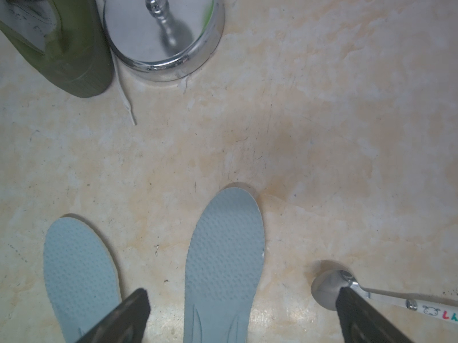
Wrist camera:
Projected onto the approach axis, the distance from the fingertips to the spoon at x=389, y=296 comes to 5.9 centimeters.
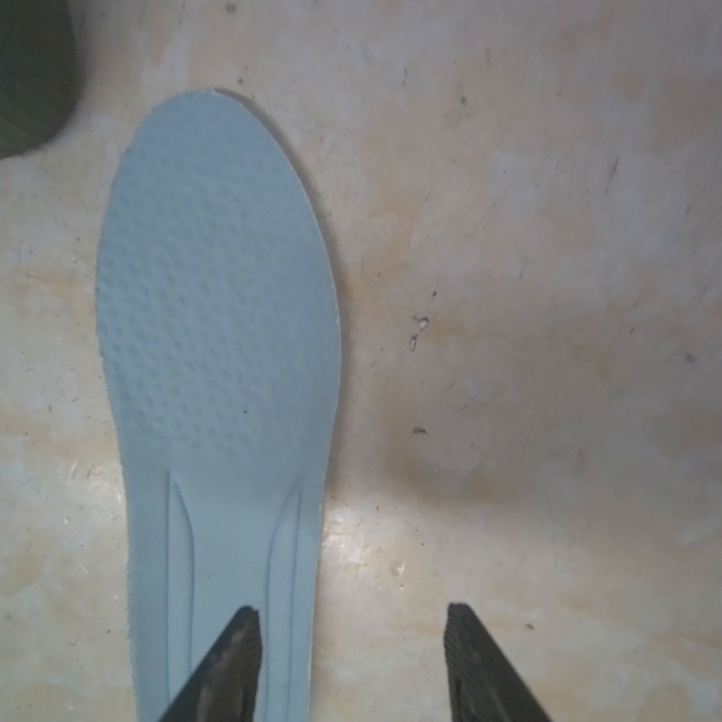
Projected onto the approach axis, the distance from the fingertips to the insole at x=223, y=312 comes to 7.2 centimeters.
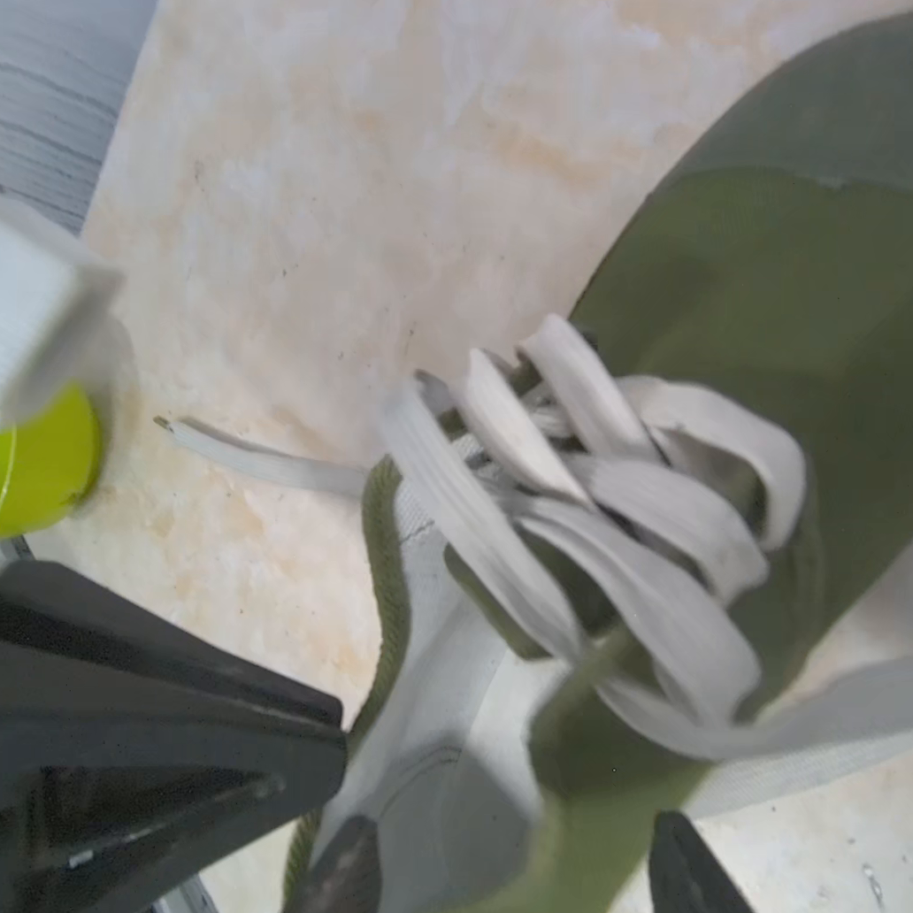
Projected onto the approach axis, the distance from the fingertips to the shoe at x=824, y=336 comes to 5.1 centimeters.
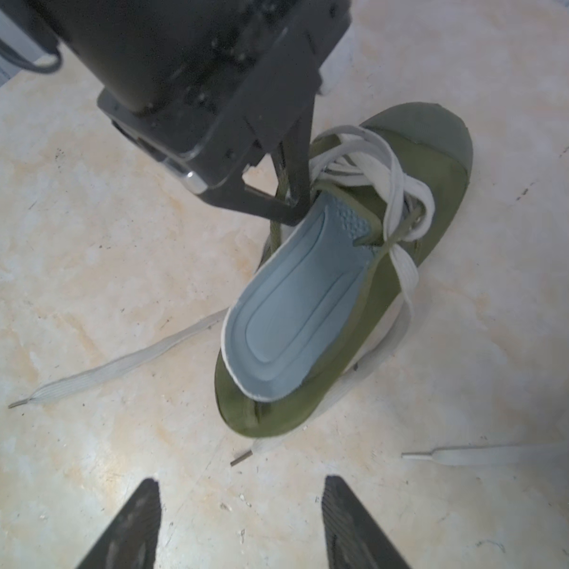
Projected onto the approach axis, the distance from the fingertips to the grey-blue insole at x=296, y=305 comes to 9.3 centimeters.
